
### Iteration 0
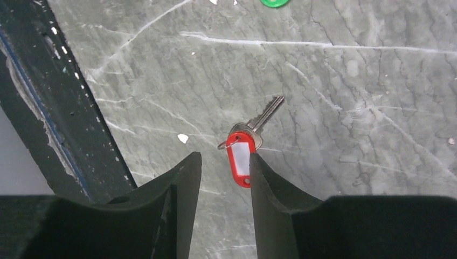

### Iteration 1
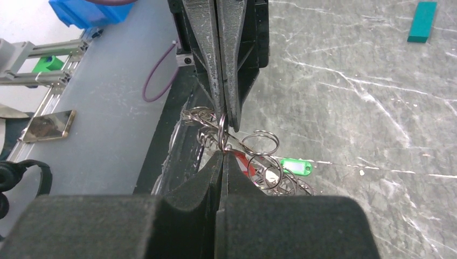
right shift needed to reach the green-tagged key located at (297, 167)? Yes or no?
yes

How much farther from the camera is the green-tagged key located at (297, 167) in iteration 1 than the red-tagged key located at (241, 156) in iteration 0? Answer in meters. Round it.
0.17

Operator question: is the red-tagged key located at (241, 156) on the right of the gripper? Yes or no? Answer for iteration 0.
yes

